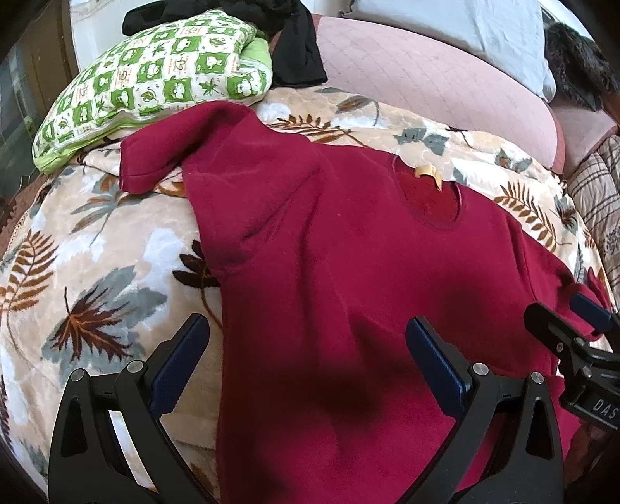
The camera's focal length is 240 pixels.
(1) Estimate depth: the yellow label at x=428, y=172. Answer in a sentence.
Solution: The camera is separated from the yellow label at x=428, y=172 by 25 cm.
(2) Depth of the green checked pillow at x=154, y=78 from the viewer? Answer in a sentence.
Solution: The depth at the green checked pillow at x=154, y=78 is 21 cm.
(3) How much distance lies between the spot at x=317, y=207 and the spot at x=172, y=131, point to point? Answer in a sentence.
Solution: The estimated distance from the spot at x=172, y=131 to the spot at x=317, y=207 is 18 cm.
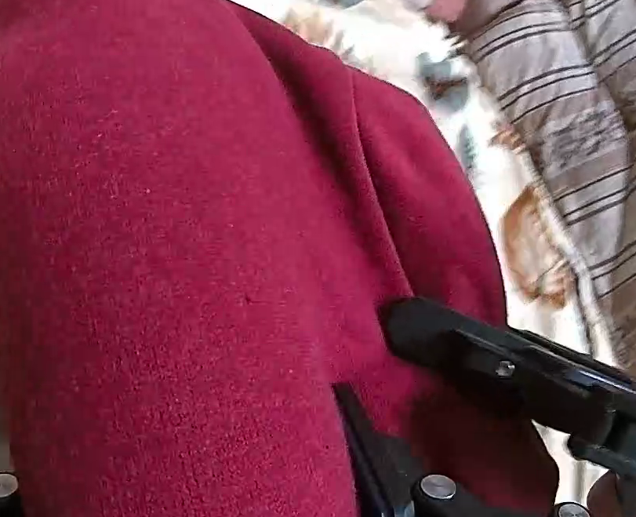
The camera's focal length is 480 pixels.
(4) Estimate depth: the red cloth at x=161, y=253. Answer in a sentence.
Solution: The camera is separated from the red cloth at x=161, y=253 by 7 cm.
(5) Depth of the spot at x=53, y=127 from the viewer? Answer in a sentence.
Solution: The depth at the spot at x=53, y=127 is 7 cm.
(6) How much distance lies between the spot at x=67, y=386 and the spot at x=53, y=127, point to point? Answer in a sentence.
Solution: The estimated distance from the spot at x=53, y=127 to the spot at x=67, y=386 is 4 cm.
